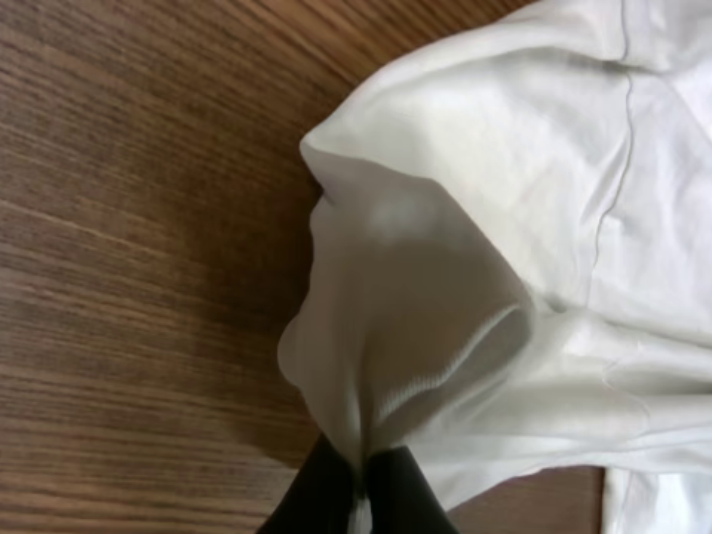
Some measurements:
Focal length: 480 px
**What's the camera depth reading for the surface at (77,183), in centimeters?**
10.1 centimeters

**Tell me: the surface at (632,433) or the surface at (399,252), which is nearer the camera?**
the surface at (399,252)

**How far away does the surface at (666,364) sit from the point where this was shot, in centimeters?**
20.2 centimeters

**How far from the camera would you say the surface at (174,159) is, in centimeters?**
10.7 centimeters

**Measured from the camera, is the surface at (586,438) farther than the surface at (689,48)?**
yes

